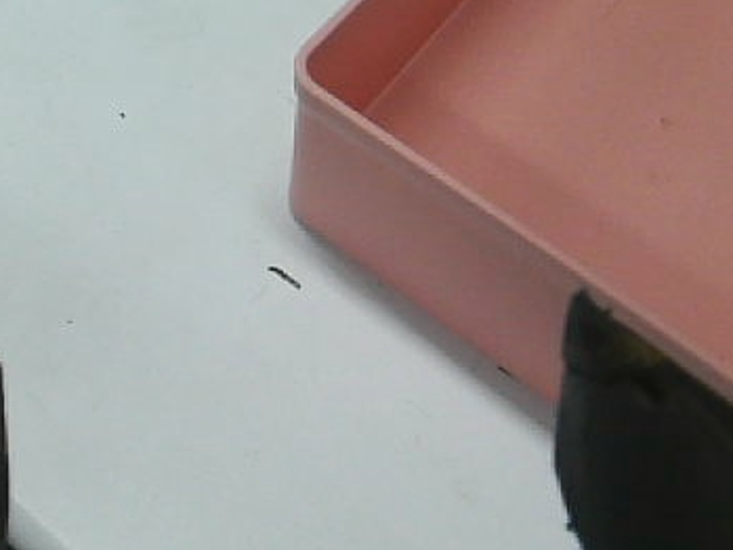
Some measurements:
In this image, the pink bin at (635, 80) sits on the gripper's right.
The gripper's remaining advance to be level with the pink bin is 0.374 m.
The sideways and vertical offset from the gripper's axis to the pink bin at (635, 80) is 0.176 m right and 0.083 m down.
